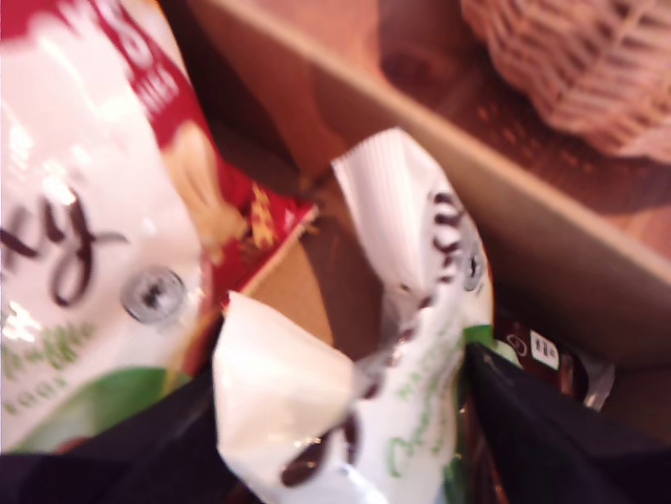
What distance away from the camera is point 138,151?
111mm

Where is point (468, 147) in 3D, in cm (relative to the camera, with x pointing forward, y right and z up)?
(12.0, 3.2, 2.8)

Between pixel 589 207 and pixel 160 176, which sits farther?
pixel 589 207

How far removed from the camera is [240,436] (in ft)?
0.288

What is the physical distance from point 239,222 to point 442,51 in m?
0.133

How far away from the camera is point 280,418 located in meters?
0.091

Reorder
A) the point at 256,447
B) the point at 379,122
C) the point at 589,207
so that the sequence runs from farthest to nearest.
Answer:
the point at 589,207 > the point at 379,122 > the point at 256,447

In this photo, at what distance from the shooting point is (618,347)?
0.156 m

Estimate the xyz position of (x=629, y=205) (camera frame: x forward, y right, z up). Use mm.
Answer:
(199, 119, 22)

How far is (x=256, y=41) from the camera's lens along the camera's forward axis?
0.132 m

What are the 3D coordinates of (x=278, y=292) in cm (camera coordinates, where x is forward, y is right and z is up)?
(17.0, -2.3, -1.2)

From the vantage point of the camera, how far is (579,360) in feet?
0.556

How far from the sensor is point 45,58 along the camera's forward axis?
0.098 metres

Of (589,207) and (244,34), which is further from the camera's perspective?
(589,207)

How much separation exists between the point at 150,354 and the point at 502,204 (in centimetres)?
9.5

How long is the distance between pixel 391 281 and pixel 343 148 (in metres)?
0.057

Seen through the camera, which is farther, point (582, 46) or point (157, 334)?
point (582, 46)

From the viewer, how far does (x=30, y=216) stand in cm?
9.4

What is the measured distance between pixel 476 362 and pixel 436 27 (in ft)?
0.534

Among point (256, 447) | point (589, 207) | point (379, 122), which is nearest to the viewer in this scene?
point (256, 447)

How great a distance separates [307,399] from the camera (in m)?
0.094

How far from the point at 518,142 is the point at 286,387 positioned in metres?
0.158
